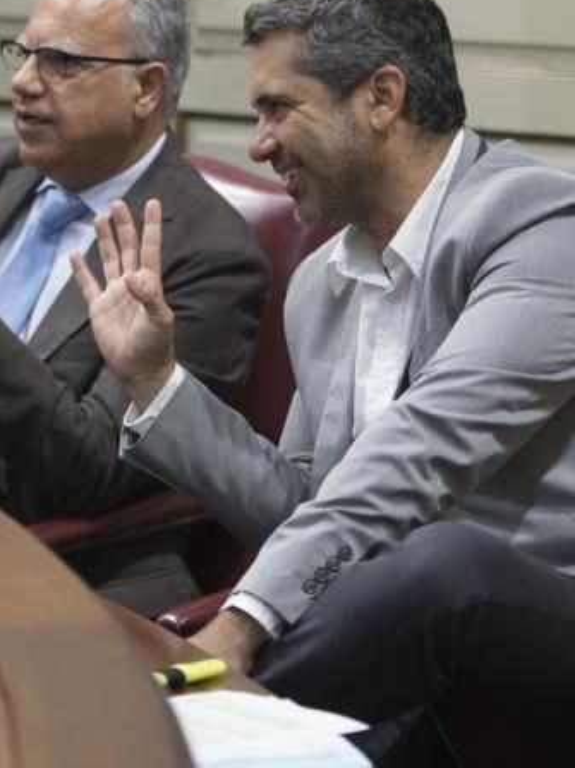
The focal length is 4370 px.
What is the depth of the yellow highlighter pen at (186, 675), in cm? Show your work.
Opposite edges: (157, 683), (226, 664)
Actual span across the view: about 6.2 cm
Span in the image = sqrt((226 - 157)^2 + (683 - 664)^2) = 72 px
Depth = focal length * actual span / span in the image = 4370 * 6.2 / 72 = 376.3 cm
